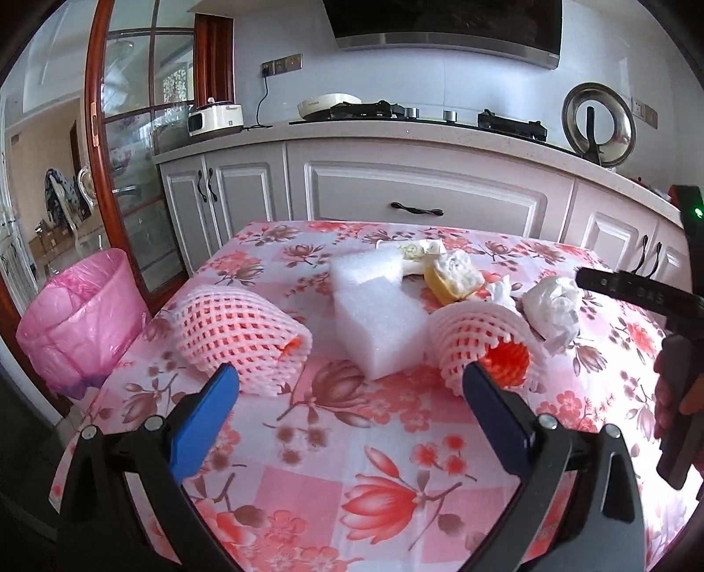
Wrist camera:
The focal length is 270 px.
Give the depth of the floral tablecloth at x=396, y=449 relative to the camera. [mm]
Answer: 170 mm
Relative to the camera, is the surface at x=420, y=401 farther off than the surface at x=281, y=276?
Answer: No
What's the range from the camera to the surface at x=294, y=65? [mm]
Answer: 977 mm
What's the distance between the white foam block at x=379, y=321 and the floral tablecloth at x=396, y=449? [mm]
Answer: 96 mm
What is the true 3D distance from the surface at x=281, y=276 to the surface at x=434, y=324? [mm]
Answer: 231 mm
